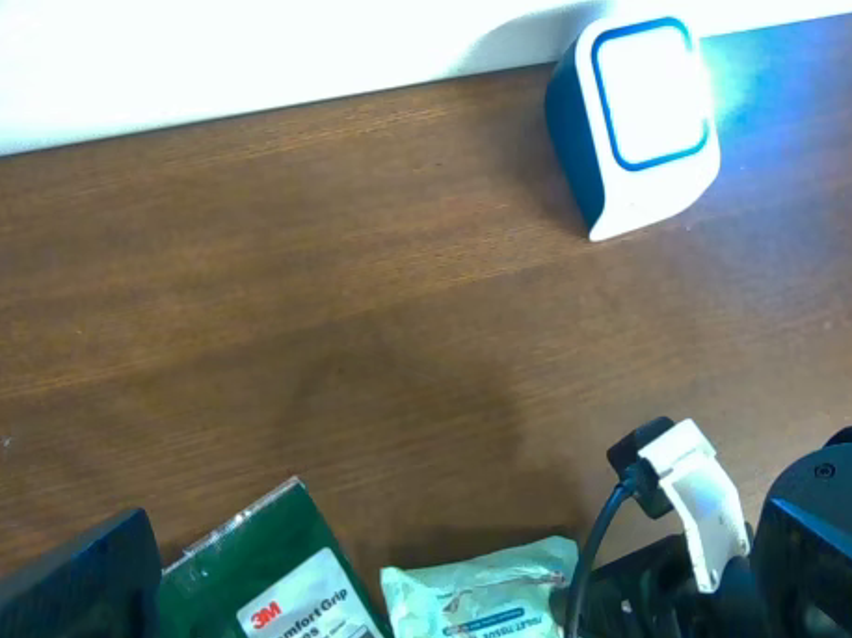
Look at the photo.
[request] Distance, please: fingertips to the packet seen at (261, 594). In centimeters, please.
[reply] about 28.8cm
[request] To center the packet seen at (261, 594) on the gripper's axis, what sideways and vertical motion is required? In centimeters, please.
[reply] 11.0cm left, 21.0cm down
